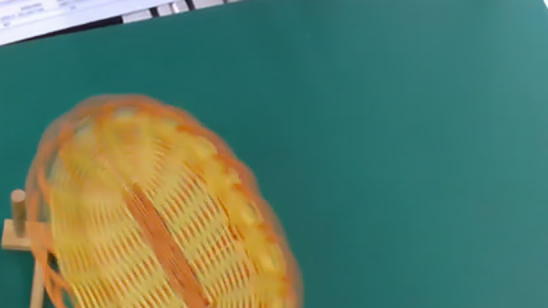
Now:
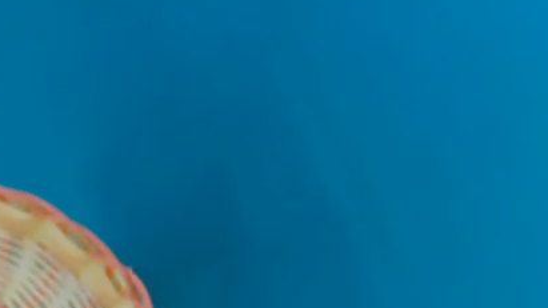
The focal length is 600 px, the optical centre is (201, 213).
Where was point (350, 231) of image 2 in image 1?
[346, 236]
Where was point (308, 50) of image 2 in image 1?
[314, 114]
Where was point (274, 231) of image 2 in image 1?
[294, 230]
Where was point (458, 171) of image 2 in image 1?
[412, 205]
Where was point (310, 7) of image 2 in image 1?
[314, 89]
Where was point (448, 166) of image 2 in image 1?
[406, 201]
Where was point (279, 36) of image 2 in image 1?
[295, 103]
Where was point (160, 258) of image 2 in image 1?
hidden
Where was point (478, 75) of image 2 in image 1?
[419, 147]
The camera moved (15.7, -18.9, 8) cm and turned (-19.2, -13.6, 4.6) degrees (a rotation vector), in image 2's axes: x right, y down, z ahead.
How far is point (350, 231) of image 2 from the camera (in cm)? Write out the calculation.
In image 1: (346, 236)
Lens distortion: small
With the camera's turn undone = (346, 236) rotated by (19.2, 13.6, -4.6) degrees = (515, 1)
Shift in y = 1 − 231 = -230 px
Pixels from centre = 1 − 213 = -212 px
Depth = (focal length × move down − pixels from centre × move ahead) / shift = (600 × (-18.9) − (-212) × 8) / (-230) = (-11340 − (-1696)) / (-230) = -9644 / (-230) = 41.9 cm
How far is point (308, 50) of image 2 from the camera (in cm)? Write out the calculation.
In image 1: (314, 114)
Lens distortion: small
With the camera's turn undone = (314, 114) rotated by (19.2, 13.6, -4.6) degrees = (480, -151)
Shift in y = -151 − 50 = -201 px
Pixels from centre = -151 − 213 = -364 px
Depth = (focal length × move down − pixels from centre × move ahead) / shift = (600 × (-18.9) − (-364) × 8) / (-201) = (-11340 − (-2912)) / (-201) = -8428 / (-201) = 41.9 cm
